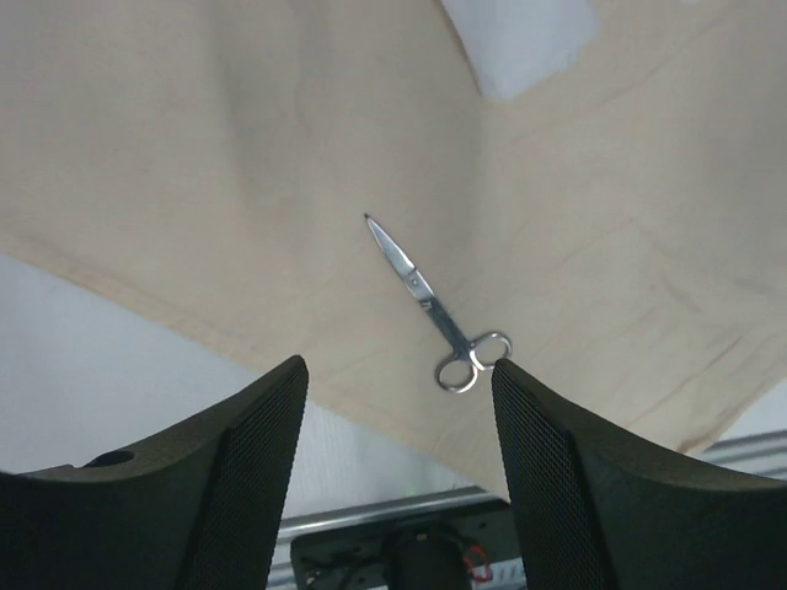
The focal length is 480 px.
| the tan cloth at pixel (x=201, y=153) depth (millimeters) | 219 |
| required lateral move for the tan cloth at pixel (x=201, y=153) | left |
